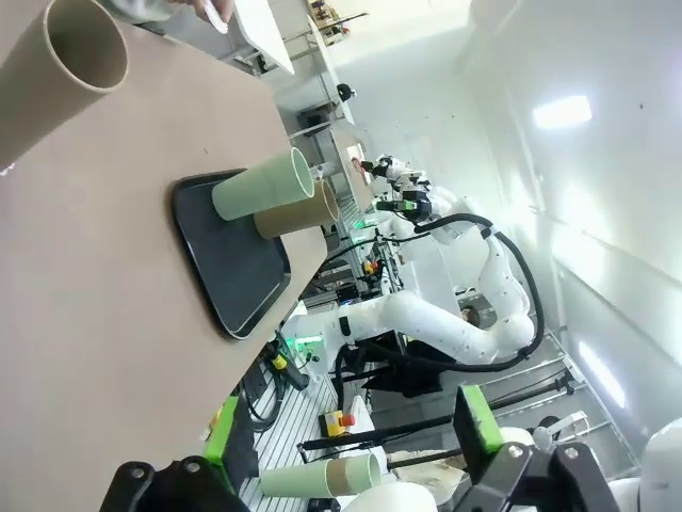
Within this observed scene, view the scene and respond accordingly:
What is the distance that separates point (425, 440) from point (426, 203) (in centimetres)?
315.9

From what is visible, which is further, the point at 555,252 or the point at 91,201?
the point at 555,252

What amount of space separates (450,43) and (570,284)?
9.728 ft

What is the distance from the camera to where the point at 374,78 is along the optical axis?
4.422 meters

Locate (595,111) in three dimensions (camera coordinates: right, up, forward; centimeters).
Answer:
(176.9, 101.7, 210.0)

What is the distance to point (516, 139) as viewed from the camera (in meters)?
3.813

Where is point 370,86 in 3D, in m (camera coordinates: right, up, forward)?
(0.421, 2.266, 4.724)

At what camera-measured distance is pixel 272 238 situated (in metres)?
0.830

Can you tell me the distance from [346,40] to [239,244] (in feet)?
12.442

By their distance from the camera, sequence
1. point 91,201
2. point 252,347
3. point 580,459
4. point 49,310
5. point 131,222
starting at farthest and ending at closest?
point 252,347
point 131,222
point 91,201
point 49,310
point 580,459

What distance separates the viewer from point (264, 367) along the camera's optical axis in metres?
0.916

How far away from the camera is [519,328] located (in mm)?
1015

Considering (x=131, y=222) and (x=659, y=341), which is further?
(x=659, y=341)

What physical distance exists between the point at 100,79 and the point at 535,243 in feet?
15.920

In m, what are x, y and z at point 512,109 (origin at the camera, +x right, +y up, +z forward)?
(1.816, 1.566, 3.543)

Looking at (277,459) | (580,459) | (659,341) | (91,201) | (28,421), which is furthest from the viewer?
(659,341)

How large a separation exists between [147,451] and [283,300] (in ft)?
1.593

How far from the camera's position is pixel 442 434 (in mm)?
3444

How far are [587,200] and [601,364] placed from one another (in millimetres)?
1573

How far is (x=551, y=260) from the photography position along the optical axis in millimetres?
3922

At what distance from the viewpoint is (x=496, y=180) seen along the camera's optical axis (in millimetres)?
4952

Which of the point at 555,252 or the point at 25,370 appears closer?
the point at 25,370

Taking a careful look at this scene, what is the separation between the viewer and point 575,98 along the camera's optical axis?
228.6 centimetres
